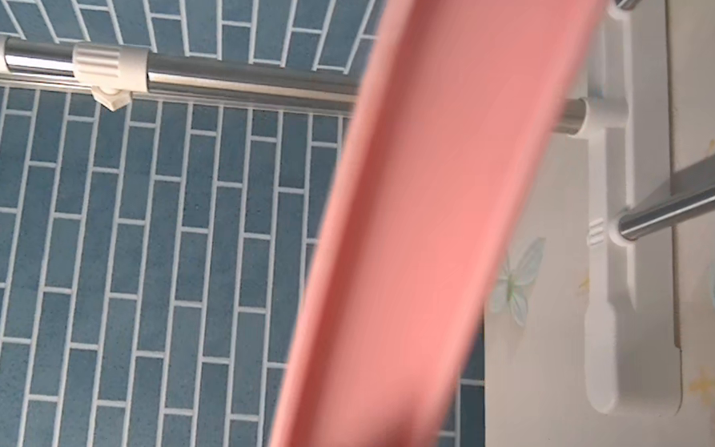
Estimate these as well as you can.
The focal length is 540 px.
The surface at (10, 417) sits 54.6 cm from the camera.
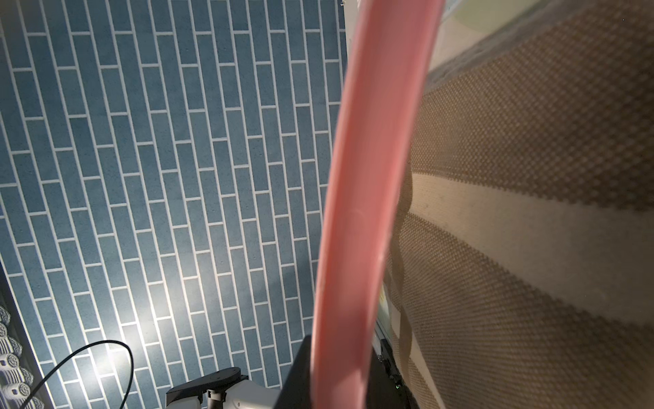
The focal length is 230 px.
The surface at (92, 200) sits 52.4 cm from the camera.
